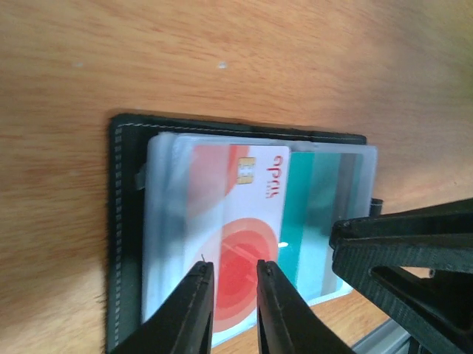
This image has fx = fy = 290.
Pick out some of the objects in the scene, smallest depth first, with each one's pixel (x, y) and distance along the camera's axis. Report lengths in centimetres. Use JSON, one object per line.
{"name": "black leather wallet", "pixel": [129, 136], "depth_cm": 9.7}
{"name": "white and red card", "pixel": [236, 193], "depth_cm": 11.8}
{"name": "teal card", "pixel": [321, 190], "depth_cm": 15.2}

